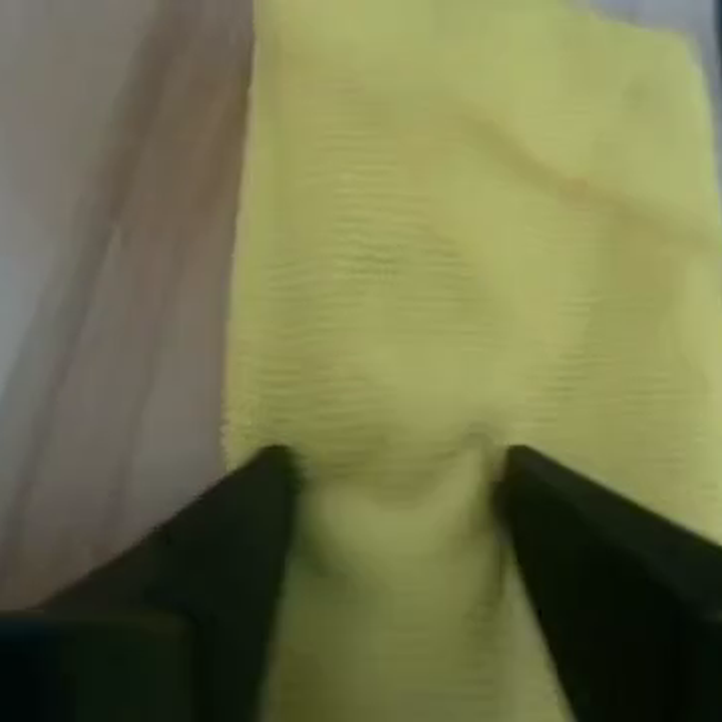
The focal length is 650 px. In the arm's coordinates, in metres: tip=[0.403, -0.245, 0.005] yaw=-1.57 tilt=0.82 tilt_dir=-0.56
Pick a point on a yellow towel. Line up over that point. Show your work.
Yellow towel: pixel (482, 303)
Where the gripper would land: (398, 480)
Offset right in the picture ≈ 0.010 m
Offset up in the picture ≈ 0.029 m
Picture right, in the arm's axes = (cos(yaw), sin(yaw)) = (cos(-1.57), sin(-1.57)) = (0.001, -1.000)
Picture up, in the arm's axes = (-sin(yaw), cos(yaw)) = (1.000, 0.001)
Move = offset right · picture right + offset up · picture up = 0.010 · (0.001, -1.000) + 0.029 · (1.000, 0.001) = (0.029, -0.010) m
Target = tip + move = (0.403, -0.245) + (0.029, -0.010) = (0.432, -0.255) m
Length of the move = √(0.029² + (-0.010)²) = 0.031 m
Lined up before the move (within 0.02 m)? 0.031 ≥ 0.02, so no
